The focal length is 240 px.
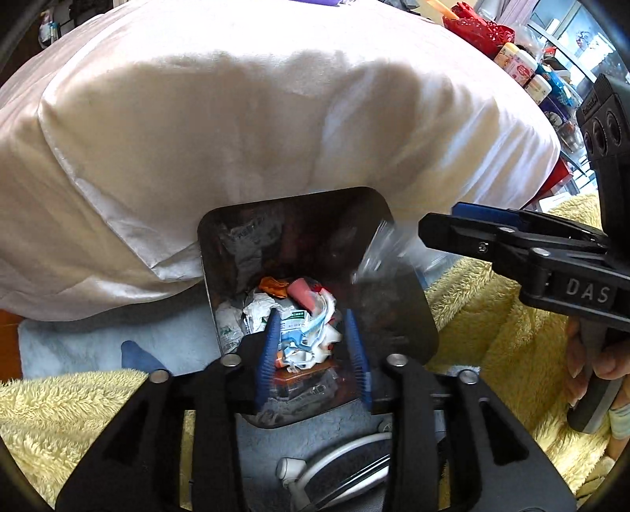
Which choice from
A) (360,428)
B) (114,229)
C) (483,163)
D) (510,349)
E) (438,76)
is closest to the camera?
(438,76)

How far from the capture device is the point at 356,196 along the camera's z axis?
261 millimetres

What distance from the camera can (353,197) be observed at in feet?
0.86

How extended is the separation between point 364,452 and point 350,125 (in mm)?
482

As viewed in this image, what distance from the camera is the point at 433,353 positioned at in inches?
7.93

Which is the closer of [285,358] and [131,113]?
[131,113]

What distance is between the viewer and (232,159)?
137 millimetres

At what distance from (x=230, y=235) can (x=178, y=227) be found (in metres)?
0.07

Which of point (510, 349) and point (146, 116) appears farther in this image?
point (510, 349)

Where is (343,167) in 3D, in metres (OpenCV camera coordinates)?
(0.022, -0.069, 0.185)

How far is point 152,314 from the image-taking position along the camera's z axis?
0.34 m

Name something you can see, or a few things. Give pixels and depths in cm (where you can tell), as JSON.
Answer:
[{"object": "clear crinkled plastic bag", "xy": [377, 252]}, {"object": "dark rectangular trash bin", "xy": [417, 315], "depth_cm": 23.2}]

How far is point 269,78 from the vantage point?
3.60 inches

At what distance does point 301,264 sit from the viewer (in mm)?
401

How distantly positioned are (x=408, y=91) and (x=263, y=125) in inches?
3.50

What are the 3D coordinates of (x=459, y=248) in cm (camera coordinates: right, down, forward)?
(6.9, -0.3, 10.3)

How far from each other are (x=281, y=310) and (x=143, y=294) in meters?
0.22

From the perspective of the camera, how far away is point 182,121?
95 mm
